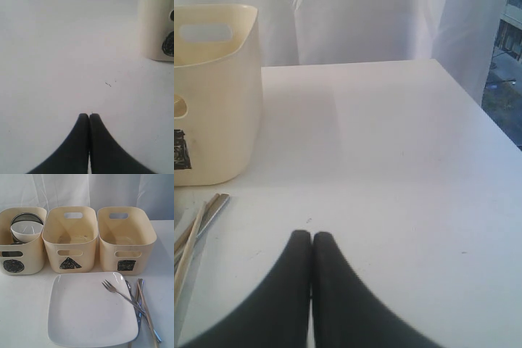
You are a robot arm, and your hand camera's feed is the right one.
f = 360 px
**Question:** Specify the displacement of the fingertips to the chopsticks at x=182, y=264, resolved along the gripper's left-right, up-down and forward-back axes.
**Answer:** left: 10.4 centimeters, down: 11.3 centimeters, forward: 14.8 centimeters

